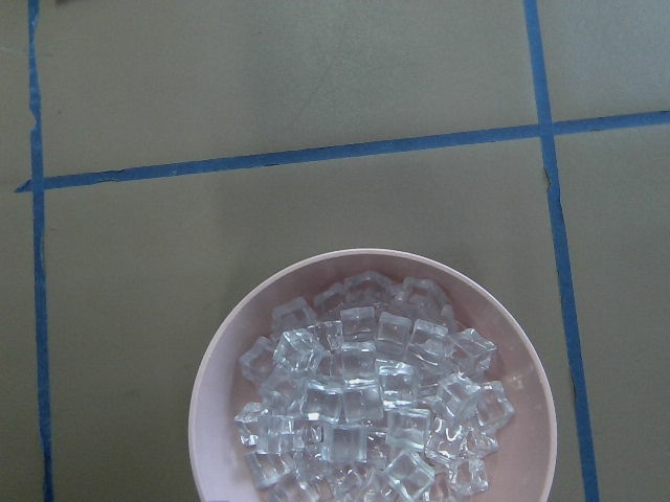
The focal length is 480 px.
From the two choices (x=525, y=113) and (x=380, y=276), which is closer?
(x=380, y=276)

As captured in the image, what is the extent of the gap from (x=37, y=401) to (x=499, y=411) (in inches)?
13.67

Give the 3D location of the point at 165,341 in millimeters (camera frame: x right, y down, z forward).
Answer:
(-133, 72, 377)

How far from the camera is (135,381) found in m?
0.38

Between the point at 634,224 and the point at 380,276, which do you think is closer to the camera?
the point at 380,276

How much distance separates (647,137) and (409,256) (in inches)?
9.13

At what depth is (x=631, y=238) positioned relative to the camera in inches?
14.17

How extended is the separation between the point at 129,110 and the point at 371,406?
0.980 ft

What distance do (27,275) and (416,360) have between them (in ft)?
1.03

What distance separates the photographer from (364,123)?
38.0 cm

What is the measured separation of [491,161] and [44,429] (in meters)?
0.41

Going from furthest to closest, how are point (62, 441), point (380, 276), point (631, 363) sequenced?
point (62, 441) > point (631, 363) > point (380, 276)

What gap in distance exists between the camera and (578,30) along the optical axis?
1.230ft

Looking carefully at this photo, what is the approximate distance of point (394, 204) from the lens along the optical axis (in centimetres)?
37.3

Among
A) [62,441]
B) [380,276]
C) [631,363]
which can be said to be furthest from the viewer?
[62,441]

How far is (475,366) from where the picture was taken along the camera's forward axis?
309 mm

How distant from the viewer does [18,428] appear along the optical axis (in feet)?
1.24

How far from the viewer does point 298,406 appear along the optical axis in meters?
0.31

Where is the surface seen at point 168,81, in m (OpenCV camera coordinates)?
(-0.137, -0.137, 0.394)

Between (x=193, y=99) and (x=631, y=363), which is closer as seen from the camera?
(x=631, y=363)

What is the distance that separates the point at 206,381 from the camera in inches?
11.09

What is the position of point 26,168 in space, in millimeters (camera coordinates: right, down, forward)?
(-254, -66, 395)

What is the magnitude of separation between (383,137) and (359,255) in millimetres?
135
